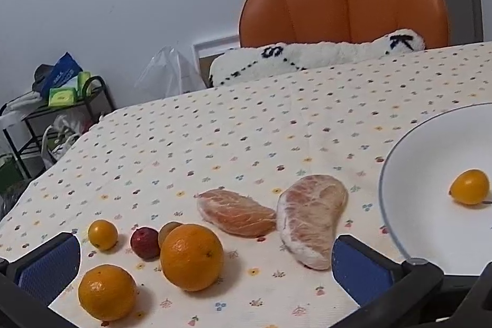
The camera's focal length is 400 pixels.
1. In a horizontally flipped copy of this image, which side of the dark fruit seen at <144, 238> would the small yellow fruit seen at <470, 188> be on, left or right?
Left.
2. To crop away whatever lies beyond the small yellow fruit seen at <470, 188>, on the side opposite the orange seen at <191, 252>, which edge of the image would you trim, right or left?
Right.
